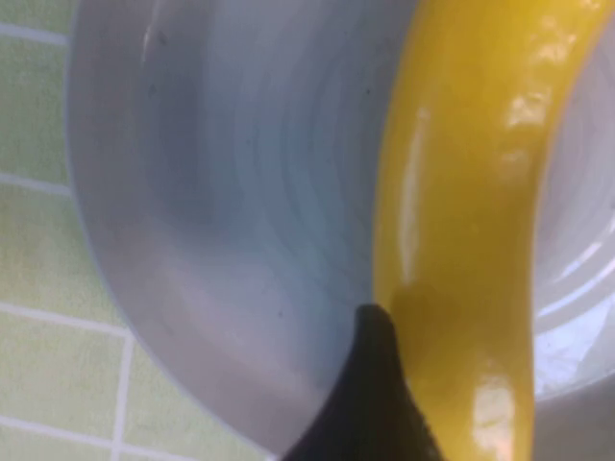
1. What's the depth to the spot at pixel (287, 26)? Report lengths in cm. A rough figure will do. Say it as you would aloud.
fourteen centimetres
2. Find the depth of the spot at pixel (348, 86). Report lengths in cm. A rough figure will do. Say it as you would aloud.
fifteen centimetres
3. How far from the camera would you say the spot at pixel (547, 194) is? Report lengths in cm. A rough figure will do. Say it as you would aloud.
fifteen centimetres
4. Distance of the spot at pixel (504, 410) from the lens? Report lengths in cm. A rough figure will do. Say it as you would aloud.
thirteen centimetres
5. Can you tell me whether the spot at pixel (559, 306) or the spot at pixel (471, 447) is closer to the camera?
the spot at pixel (471, 447)
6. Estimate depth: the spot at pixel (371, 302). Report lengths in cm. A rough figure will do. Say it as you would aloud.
sixteen centimetres
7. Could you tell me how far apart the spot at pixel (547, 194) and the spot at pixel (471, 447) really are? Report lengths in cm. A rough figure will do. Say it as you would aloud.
six centimetres
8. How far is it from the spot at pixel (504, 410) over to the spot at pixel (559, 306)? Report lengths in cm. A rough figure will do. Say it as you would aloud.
four centimetres
